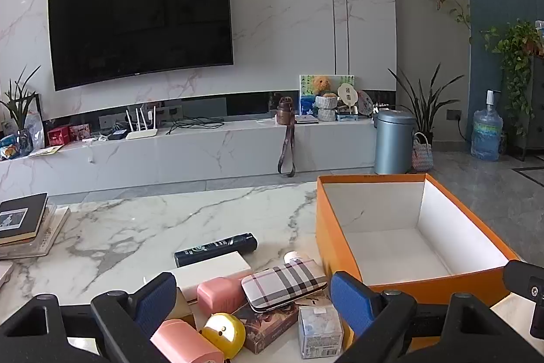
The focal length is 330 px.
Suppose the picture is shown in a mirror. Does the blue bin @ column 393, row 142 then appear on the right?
no
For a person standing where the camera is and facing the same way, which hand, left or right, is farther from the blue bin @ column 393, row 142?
left
